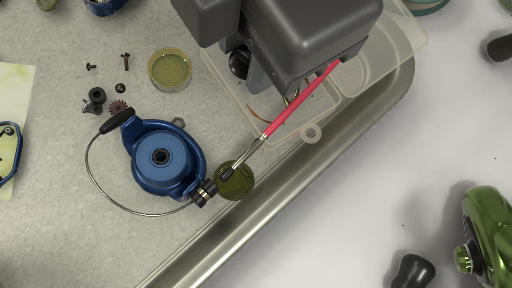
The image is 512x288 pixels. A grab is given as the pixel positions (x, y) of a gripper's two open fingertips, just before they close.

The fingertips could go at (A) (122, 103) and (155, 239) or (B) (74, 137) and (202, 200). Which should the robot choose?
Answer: A

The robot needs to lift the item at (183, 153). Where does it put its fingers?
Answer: [[147, 234], [172, 116]]

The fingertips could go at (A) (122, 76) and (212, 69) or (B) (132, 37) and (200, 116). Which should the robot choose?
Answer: B

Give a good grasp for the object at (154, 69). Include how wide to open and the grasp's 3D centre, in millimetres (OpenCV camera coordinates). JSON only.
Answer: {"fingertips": [[168, 104], [169, 41]], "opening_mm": 48, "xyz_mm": [-62, -50, 333]}

